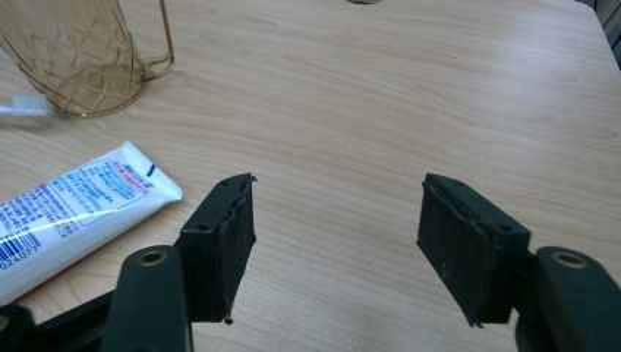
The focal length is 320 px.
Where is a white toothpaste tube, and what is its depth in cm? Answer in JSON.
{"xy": [72, 214], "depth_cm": 15.0}
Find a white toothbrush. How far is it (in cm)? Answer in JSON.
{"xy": [31, 106], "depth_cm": 23.2}
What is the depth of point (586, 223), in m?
0.178
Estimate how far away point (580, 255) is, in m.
0.067
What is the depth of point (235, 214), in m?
0.080
